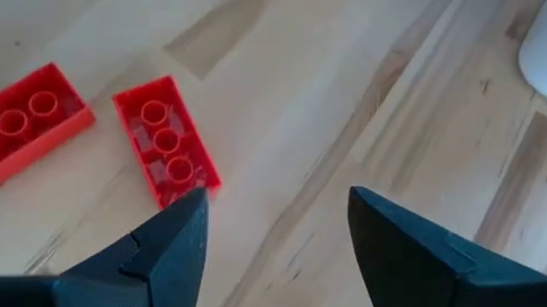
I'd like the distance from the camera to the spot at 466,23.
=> Looks like 270mm.
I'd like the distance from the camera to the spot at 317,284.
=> Looks like 198mm.
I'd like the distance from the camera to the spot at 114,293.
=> Looks like 47mm.
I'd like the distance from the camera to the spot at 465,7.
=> Looks like 274mm.
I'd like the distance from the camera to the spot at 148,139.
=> Looks like 183mm.
